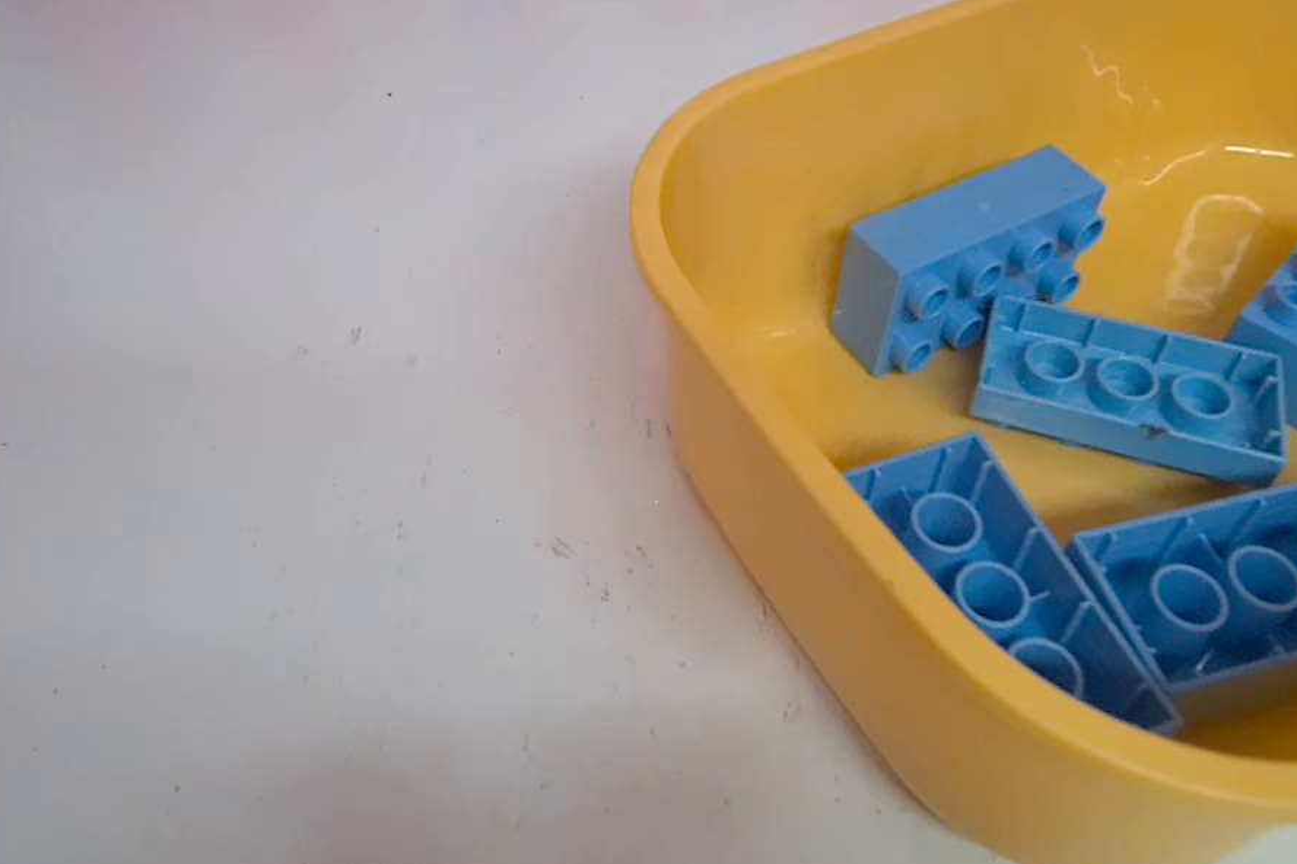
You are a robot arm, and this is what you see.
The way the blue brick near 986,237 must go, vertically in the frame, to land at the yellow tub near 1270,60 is up.
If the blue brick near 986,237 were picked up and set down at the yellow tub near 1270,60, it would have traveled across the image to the right.
